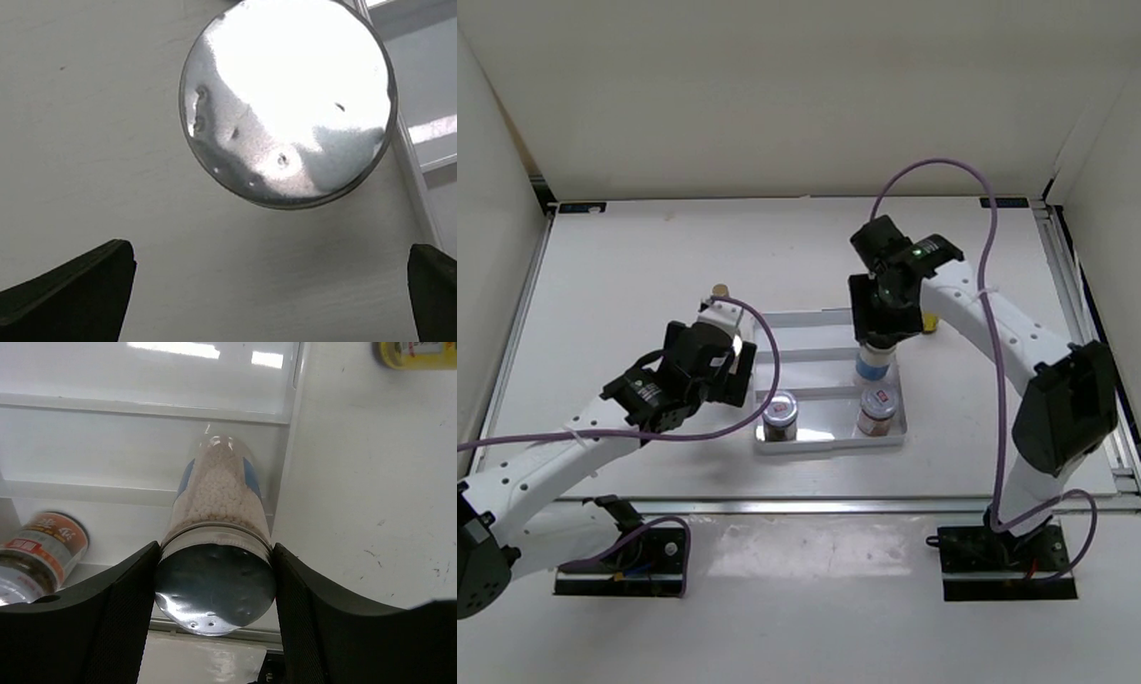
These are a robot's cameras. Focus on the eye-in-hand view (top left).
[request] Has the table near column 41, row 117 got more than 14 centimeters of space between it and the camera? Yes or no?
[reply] yes
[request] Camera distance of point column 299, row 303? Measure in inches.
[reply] I'd estimate 10.7 inches.
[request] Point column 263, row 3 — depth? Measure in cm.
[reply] Depth: 13.0 centimeters.
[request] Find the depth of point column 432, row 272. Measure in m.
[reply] Around 0.118 meters.
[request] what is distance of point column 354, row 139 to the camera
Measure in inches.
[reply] Roughly 4.9 inches.
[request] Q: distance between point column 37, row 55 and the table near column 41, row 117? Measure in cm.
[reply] The distance is about 3.7 centimeters.
